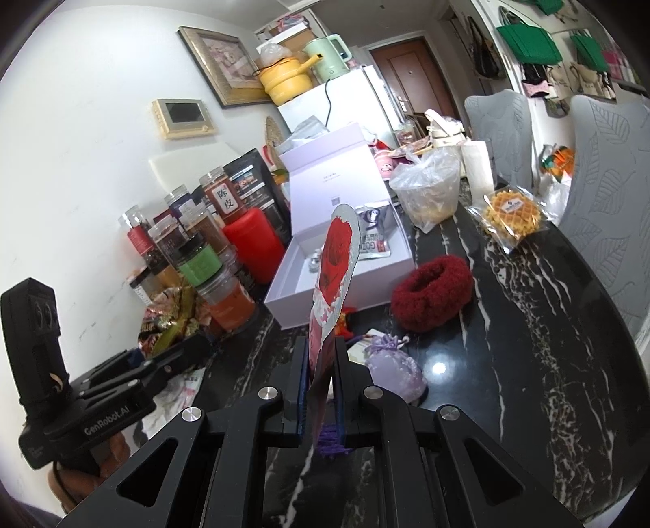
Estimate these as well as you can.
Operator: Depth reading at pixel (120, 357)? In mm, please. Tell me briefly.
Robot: Close to 156 millimeters.
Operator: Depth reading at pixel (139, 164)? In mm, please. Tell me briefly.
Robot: Close to 468 millimeters.
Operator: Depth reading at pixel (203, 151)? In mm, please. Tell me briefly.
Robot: Close to 672 millimeters.
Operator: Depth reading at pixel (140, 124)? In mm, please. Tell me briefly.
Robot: Close to 458 millimeters.
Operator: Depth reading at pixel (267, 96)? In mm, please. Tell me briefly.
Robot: Close to 1035 millimeters.
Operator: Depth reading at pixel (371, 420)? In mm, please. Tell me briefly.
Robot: Close to 67 millimeters.
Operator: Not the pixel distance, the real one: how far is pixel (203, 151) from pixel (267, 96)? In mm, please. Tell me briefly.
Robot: Close to 654 millimeters.
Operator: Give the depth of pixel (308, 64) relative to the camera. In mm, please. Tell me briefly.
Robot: Maybe 810 millimeters.
